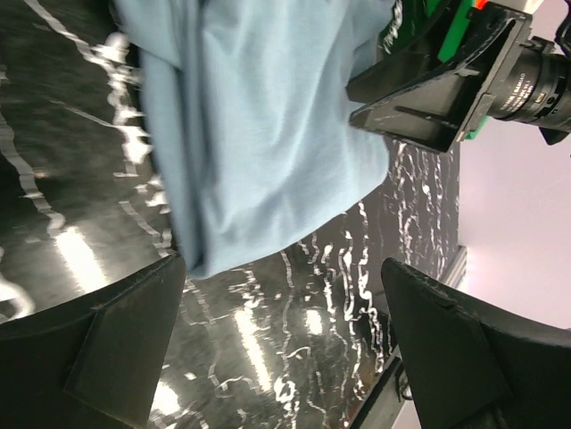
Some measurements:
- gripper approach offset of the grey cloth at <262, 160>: 4.1in
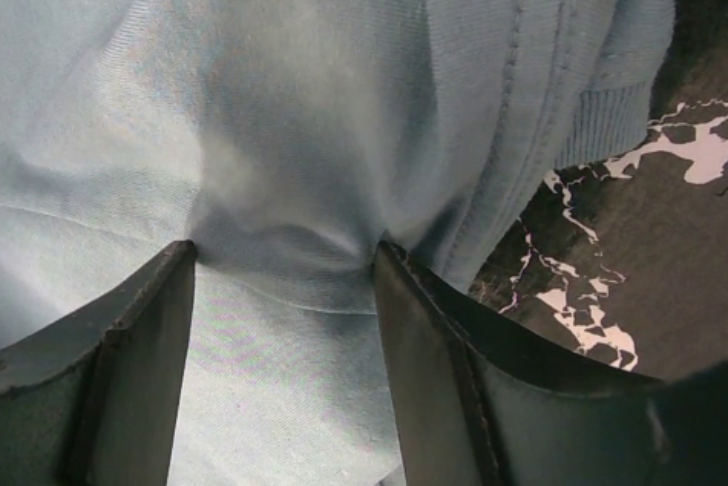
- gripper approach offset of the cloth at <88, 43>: 1.3in
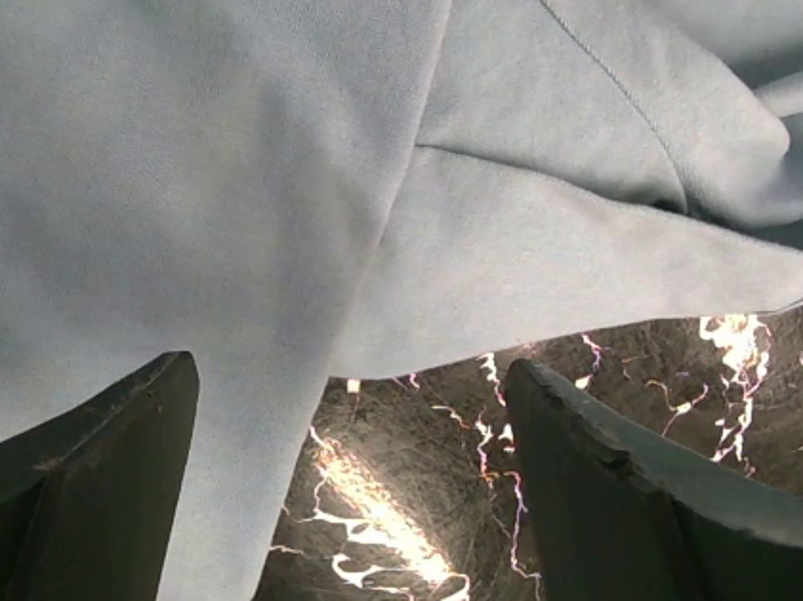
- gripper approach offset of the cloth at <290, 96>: 1.7in
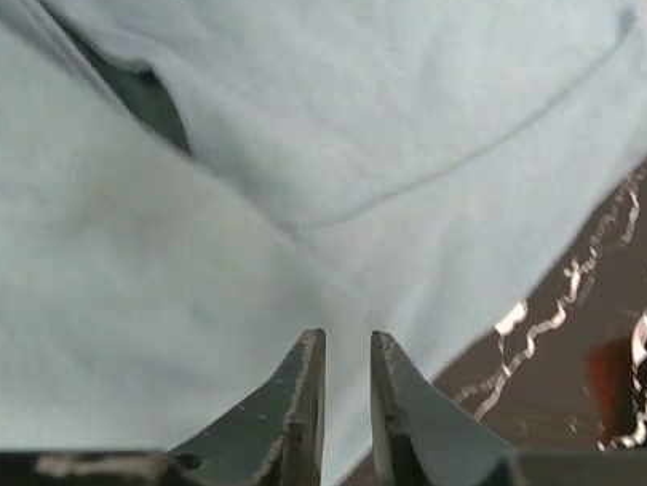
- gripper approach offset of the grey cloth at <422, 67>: 5.4in
